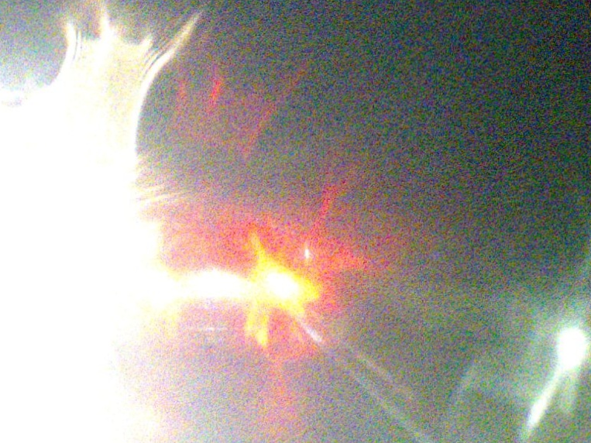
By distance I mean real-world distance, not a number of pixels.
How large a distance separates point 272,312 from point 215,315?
0.67 metres

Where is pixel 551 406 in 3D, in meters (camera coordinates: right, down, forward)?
(1.84, 1.33, 19.11)

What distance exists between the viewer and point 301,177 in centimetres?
3106

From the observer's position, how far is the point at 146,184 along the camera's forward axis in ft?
101

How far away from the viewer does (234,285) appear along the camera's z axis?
3109 cm

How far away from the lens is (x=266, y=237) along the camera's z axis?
31.1 meters

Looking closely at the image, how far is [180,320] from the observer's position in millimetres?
31064

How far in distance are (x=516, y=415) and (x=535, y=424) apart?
0.32 metres

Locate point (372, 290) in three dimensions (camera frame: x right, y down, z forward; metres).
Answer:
(0.90, 0.80, 31.19)

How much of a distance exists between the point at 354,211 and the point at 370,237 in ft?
1.19

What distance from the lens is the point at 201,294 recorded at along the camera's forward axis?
3107 centimetres

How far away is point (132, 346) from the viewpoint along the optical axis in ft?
102

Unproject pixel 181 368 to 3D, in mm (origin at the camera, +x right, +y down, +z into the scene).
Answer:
(-1335, 1710, 31048)

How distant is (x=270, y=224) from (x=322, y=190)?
74cm

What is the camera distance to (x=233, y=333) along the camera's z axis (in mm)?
31076

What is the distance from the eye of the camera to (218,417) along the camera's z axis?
31066 mm
